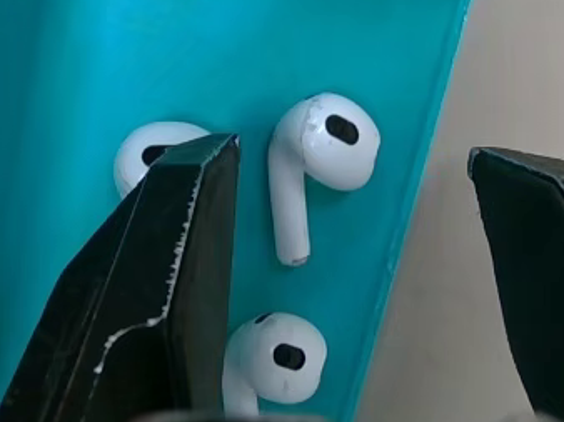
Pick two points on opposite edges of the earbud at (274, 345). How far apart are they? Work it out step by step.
Actual size ≈ 1.4 cm
Edges: (274, 314), (274, 401)
Apparent size = 401 - 314 = 87 px
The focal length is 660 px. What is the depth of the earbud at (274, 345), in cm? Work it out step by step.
Distance = focal length * actual size / apparent size = 660 * 1.4 / 87 = 10.6 cm
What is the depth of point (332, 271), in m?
0.12
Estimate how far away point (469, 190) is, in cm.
11.9
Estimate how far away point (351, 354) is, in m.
0.12
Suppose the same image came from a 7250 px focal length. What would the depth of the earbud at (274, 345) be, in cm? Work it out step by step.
Distance = focal length * actual size / apparent size = 7250 * 1.4 / 87 = 116.7 cm
